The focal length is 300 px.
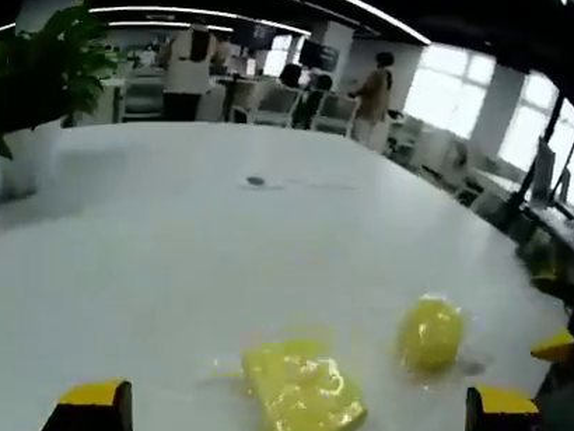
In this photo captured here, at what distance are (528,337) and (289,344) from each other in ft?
1.35

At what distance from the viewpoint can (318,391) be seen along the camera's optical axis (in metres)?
0.18

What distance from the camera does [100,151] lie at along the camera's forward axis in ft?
2.00

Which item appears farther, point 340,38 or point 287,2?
point 340,38

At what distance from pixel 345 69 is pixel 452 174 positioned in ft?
11.44

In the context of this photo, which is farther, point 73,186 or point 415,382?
point 73,186

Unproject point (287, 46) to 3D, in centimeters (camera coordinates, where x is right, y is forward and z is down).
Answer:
(-2.2, 587.9, -379.5)

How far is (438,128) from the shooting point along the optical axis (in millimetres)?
4512

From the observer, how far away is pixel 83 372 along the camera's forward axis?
17.8 centimetres

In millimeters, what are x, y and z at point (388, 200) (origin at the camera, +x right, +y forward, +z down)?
(247, 696, -39)

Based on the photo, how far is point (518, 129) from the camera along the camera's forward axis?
3399 mm

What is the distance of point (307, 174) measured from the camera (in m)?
0.72

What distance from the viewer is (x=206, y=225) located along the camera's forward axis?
0.42 metres

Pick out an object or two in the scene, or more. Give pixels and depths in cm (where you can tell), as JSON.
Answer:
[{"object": "rectangular block", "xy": [307, 402], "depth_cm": 17.1}, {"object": "potted green plant", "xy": [27, 94]}, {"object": "white table", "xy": [116, 263], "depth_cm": 30.6}, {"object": "round block", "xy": [430, 330], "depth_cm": 25.9}]

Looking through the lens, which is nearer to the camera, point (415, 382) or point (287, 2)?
point (415, 382)

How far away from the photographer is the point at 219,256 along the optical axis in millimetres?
363

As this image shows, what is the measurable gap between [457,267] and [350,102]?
305.0 centimetres

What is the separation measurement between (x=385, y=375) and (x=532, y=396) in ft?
0.75
